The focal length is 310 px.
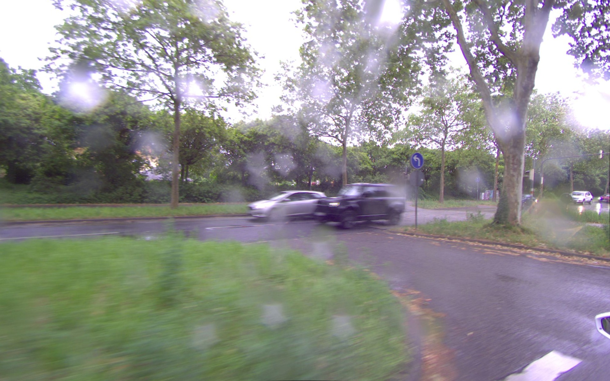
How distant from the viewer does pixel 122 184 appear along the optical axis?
20539mm

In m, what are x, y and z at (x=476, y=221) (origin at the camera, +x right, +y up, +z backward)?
(7.12, -1.18, -13.19)

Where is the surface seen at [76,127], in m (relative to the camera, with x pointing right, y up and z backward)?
(-13.18, 3.60, -17.83)

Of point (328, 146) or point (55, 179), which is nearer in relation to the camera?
point (55, 179)

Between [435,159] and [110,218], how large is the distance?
28.8 metres

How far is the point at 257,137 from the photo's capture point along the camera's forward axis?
25.9 m

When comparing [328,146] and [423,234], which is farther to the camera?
[328,146]

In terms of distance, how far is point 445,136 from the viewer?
30038mm

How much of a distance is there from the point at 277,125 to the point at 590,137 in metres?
50.5

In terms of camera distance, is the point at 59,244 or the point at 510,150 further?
the point at 510,150

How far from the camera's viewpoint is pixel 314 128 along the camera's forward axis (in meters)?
23.3

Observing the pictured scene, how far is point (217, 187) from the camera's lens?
2325 cm

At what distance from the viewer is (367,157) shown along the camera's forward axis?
125 ft

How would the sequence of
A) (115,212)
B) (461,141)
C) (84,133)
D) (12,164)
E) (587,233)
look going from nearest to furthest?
1. (587,233)
2. (115,212)
3. (84,133)
4. (12,164)
5. (461,141)

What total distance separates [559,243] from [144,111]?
2296 cm

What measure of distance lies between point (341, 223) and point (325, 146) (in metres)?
12.9

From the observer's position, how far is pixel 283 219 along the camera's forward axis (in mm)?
14894

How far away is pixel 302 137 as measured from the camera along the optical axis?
23051 millimetres

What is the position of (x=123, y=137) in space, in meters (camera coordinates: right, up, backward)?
(-11.88, 3.43, -20.22)

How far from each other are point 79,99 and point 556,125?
45.4 metres

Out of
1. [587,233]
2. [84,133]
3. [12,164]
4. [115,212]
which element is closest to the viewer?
[587,233]

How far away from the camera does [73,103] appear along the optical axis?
15255 mm

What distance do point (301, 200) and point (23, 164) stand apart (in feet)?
86.6
